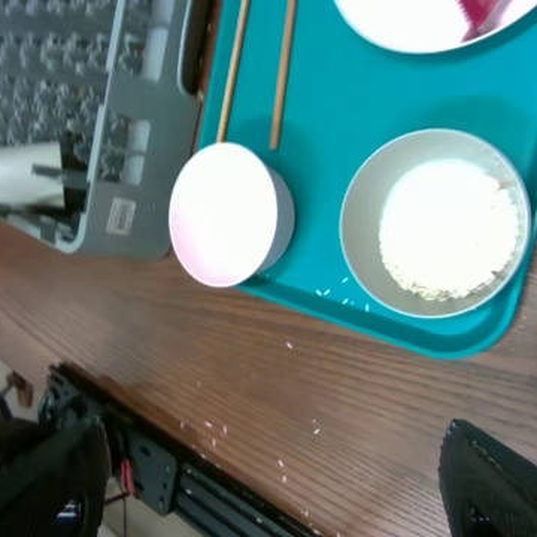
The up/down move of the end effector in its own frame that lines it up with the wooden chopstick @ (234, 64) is 55 mm up.
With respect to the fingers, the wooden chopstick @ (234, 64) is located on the left.
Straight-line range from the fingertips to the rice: 278 mm.
